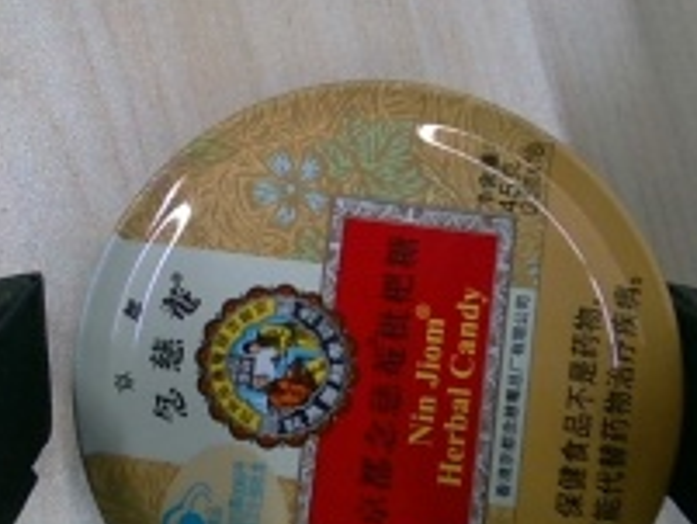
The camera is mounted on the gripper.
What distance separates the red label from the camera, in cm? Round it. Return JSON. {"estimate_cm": 9}
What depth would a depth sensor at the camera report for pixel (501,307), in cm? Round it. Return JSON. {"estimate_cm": 9}
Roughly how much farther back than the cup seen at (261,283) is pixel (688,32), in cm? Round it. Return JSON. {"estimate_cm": null}
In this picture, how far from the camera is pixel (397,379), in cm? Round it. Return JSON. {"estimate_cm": 9}
